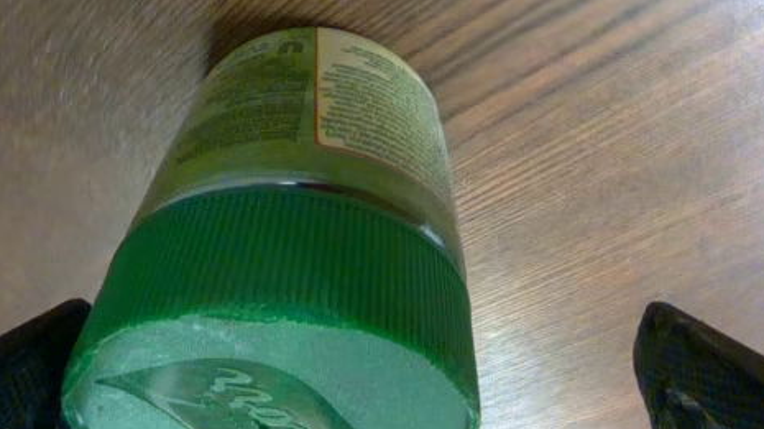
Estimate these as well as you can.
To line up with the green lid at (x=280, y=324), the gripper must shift left.
